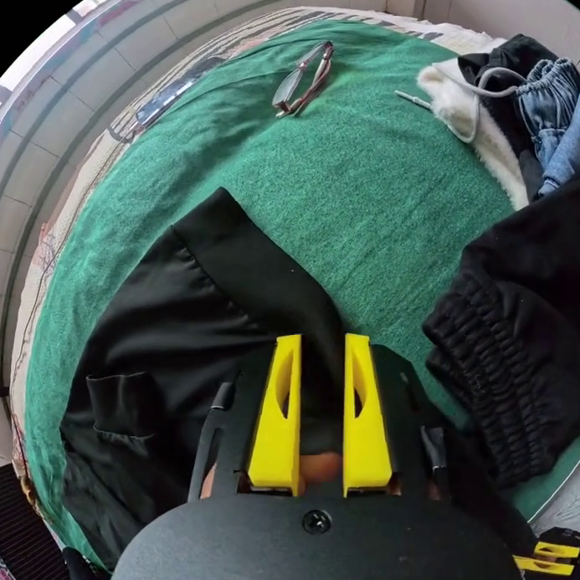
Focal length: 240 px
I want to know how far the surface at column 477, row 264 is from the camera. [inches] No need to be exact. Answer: It's 6 in away.
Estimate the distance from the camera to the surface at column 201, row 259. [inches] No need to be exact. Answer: Close to 8 in.
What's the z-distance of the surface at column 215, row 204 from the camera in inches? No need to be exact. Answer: 8 in from the camera.
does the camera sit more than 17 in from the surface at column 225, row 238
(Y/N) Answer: N.
